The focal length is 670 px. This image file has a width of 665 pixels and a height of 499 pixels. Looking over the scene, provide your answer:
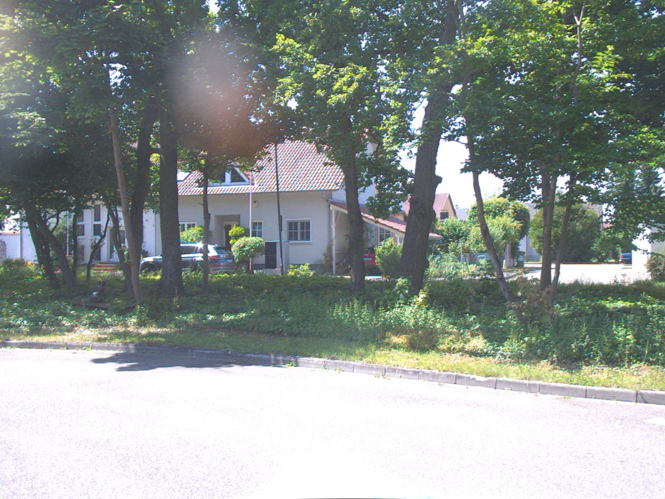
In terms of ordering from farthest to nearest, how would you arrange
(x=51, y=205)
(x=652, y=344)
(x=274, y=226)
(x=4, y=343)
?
(x=274, y=226) → (x=51, y=205) → (x=4, y=343) → (x=652, y=344)

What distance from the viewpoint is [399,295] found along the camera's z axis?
14056 mm

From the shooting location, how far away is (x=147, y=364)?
383 inches

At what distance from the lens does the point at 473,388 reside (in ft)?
25.4

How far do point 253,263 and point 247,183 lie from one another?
17.2 feet

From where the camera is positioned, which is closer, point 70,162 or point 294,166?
point 70,162

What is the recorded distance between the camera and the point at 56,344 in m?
11.7

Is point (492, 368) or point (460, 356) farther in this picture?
point (460, 356)

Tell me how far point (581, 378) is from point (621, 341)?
1198mm

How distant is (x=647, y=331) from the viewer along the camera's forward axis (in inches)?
326

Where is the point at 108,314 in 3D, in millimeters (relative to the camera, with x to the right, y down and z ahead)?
(-4593, 1268, 13867)

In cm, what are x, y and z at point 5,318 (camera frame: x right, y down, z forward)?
(-683, 137, 1420)

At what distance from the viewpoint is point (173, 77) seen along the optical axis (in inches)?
485

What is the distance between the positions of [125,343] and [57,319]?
9.95ft

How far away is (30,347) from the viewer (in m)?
11.8

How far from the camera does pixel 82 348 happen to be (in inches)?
454

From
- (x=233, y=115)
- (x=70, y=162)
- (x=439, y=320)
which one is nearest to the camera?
(x=439, y=320)

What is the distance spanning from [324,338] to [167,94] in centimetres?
548

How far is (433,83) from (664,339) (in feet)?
14.9

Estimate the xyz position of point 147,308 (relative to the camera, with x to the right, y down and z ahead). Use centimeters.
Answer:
(-383, 116, 1402)

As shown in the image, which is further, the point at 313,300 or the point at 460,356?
the point at 313,300

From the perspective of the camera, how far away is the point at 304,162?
37345 mm

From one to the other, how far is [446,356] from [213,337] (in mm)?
4426
